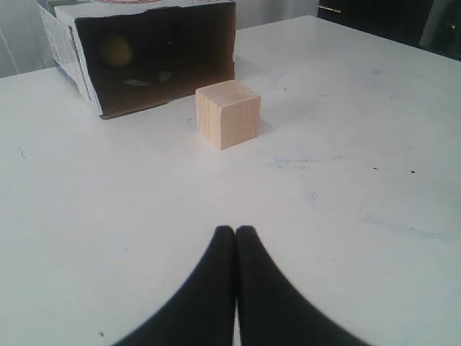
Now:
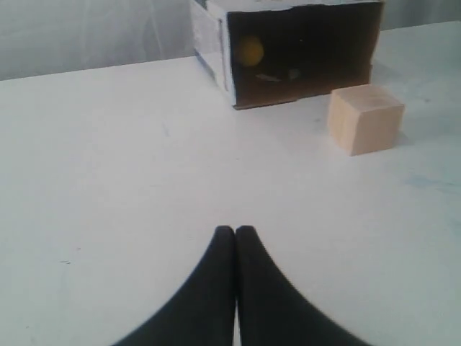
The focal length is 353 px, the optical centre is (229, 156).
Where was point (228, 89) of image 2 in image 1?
[92, 99]
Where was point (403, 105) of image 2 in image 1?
[259, 97]
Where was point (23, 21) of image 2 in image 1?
out of view
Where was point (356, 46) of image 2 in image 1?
[216, 45]
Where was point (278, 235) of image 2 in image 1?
[153, 241]
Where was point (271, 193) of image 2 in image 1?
[145, 200]
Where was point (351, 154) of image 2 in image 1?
[221, 148]
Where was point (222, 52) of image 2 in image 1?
[78, 61]
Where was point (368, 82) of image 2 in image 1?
[234, 78]
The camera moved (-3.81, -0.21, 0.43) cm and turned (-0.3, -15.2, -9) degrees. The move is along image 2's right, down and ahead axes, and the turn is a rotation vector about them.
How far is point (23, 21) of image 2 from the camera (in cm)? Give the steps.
Match in image 1: out of view, so can't triangulate
Estimated depth ≈ 65.4 cm
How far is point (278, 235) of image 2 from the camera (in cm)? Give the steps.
Match in image 1: (153, 241)
Lens distortion: small
With the camera's turn undone = (153, 241) rotated by (0.3, 15.2, 9) degrees = (236, 232)
Shift in x = 236 - 278 = -42 px
Pixels from centre = 236 - 229 = 7 px
Depth = (focal length × move right - pixels from centre × move ahead) / shift = (353 × (-3.81) - 7 × 0.43) / (-42) = (-1344.93 - 3.01) / (-42) = -1347.94 / (-42) = 32.1 cm
